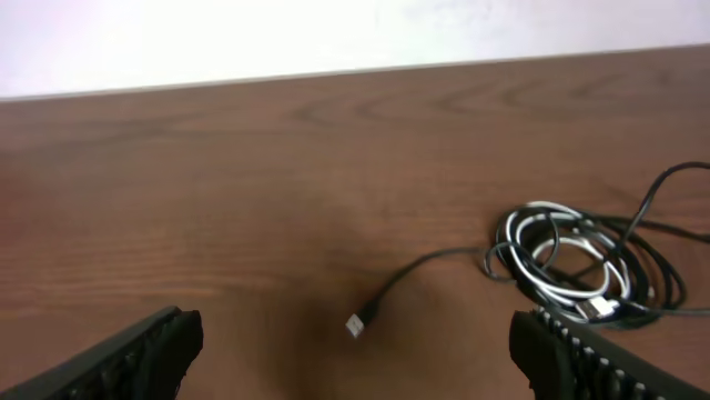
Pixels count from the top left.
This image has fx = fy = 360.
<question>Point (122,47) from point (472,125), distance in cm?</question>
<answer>About 48.3 cm.</answer>
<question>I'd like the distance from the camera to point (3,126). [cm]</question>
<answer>About 49.1 cm.</answer>
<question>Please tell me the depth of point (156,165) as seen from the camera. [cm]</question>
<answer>About 43.2 cm.</answer>
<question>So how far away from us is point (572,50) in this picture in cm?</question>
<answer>About 56.1 cm.</answer>
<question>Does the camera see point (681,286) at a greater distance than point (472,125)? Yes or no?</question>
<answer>No.</answer>
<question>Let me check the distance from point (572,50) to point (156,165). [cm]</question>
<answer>About 62.5 cm.</answer>
